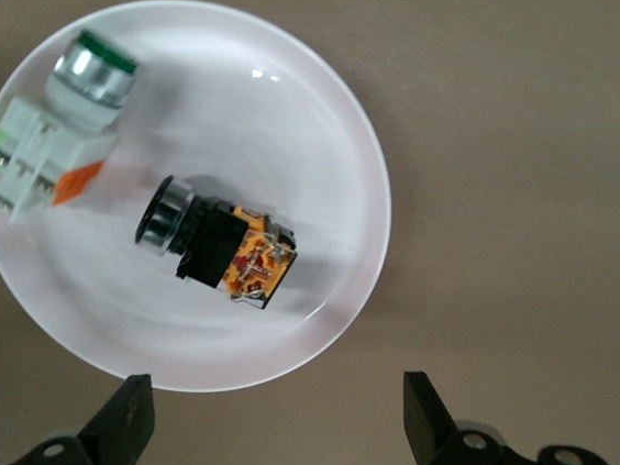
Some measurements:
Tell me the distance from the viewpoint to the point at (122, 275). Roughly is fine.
Looks like 9 inches.
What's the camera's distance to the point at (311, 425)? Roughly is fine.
Its depth is about 10 inches.
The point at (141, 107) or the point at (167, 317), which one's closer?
The point at (141, 107) is closest.
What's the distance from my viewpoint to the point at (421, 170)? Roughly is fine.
Roughly 8 inches from the viewpoint.
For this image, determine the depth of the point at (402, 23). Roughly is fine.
It's 7 inches away.
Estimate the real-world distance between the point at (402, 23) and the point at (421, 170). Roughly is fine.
About 3 inches.
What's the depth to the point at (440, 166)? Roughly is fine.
Maybe 8 inches.
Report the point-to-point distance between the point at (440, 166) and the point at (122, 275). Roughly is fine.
Close to 7 inches.
